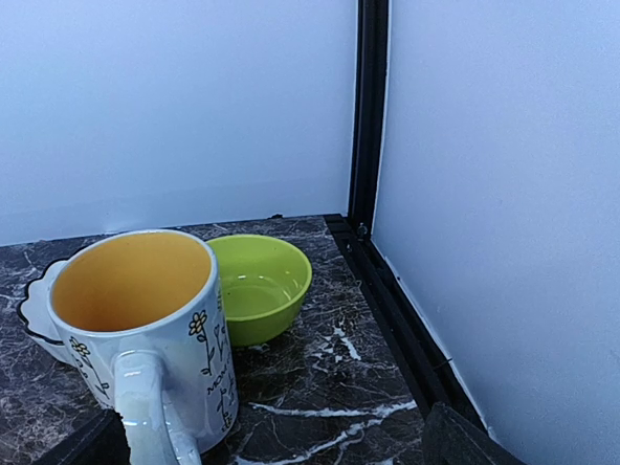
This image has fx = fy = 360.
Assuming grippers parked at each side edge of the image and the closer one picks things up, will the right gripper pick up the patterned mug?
no
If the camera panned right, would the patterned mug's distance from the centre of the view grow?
yes
